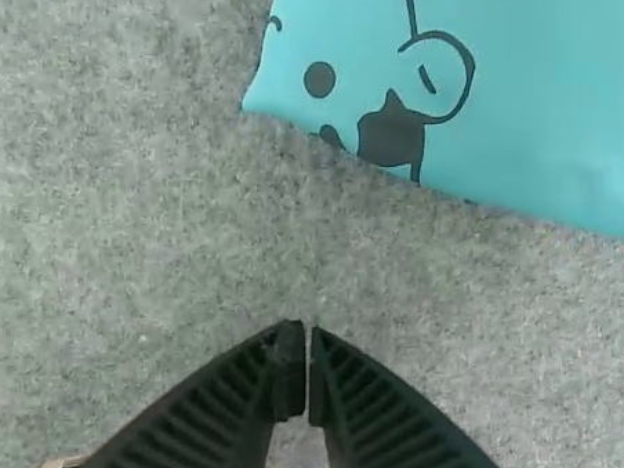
From the turquoise shirt at pixel 557,60 to the spot at pixel 320,218 it is 10.2 cm.
By my estimate, the turquoise shirt at pixel 557,60 is 18.4 cm from the camera.
Relative to the camera, the spot at pixel 83,267 sits at a depth of 23.8 cm.
Measured from the camera, the spot at pixel 140,119 is 23.2 cm away.
The picture puts the spot at pixel 216,50 at a depth of 23.0 cm.
The nearer to the camera, of the spot at pixel 548,180 and the spot at pixel 298,180, is the spot at pixel 548,180.
Looking through the camera, the spot at pixel 137,398 is about 24.6 cm away.
Measured point to point, the spot at pixel 548,180 and the spot at pixel 216,50 are 12.6 cm apart.
